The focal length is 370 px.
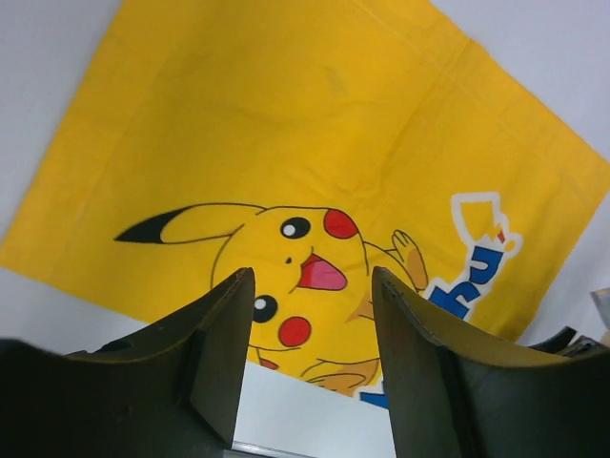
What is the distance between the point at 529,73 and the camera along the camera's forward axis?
39.1 centimetres

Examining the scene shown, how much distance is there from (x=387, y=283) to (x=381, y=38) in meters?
0.295

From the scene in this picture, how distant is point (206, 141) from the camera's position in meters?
0.322

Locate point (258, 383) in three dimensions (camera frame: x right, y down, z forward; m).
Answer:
(-0.054, 0.163, 0.394)

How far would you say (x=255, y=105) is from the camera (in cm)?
32.6

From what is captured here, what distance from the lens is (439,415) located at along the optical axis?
0.069 metres

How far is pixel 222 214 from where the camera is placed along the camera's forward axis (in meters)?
0.340

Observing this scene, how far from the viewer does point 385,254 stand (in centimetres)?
39.5

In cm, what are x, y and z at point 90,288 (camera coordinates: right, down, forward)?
(-19.4, 5.2, 32.5)

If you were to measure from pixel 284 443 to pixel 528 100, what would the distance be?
467mm

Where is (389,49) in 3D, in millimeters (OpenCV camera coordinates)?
(74, -168, 345)

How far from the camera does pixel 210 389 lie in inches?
3.48

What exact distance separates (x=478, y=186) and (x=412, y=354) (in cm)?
36.4

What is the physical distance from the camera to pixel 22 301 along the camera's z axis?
0.314 m

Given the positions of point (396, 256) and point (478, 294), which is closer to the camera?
point (396, 256)

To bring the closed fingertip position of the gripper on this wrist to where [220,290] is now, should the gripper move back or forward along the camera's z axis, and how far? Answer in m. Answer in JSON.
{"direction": "back", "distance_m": 0.034}

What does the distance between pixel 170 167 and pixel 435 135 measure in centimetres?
25.8

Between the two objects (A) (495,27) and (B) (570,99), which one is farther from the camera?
(B) (570,99)

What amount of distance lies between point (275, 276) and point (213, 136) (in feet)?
0.469

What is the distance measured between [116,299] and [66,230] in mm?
73

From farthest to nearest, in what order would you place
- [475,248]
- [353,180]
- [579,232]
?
[579,232] > [475,248] > [353,180]

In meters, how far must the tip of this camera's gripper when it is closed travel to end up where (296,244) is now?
0.217

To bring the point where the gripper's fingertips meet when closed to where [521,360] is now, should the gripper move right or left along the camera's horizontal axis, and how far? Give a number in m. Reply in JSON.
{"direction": "right", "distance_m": 0.035}

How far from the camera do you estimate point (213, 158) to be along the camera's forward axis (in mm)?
326

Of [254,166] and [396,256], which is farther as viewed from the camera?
[396,256]

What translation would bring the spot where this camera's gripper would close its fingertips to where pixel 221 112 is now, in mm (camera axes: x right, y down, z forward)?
(-77, -120, 170)

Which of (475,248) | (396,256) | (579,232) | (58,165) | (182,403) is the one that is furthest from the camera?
(579,232)
